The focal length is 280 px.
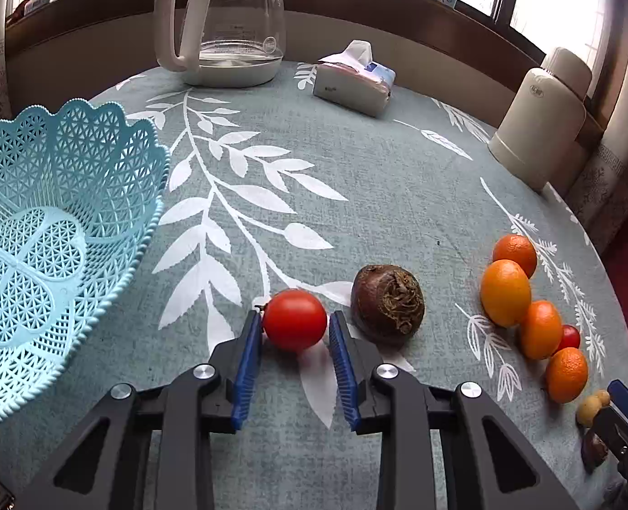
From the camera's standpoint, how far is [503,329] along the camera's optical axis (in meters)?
0.154

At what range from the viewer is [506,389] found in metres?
0.126

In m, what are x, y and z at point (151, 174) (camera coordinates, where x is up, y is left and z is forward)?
(0.040, 0.080, 0.118)

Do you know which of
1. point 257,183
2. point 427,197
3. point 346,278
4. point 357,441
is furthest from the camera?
point 427,197

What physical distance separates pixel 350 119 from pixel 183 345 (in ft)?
0.898

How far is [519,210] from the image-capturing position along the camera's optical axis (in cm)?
25.9

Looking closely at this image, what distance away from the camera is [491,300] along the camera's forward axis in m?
0.149

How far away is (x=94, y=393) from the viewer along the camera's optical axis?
8.0cm

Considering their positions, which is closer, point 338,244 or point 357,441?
point 357,441

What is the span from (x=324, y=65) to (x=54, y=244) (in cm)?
32.9

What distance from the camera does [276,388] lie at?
0.107 m

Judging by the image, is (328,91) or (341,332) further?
(328,91)

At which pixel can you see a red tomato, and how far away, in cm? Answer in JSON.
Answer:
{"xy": [294, 319], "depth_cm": 10.5}

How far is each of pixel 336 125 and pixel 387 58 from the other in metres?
0.358

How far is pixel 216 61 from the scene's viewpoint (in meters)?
0.272

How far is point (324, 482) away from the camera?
0.276ft

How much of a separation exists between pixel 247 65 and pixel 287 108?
3.98 inches

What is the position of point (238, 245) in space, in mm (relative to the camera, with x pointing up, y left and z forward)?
(5, 41, 149)

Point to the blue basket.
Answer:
[37, 243]

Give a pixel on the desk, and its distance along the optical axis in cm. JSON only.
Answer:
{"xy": [386, 189], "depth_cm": 21.3}
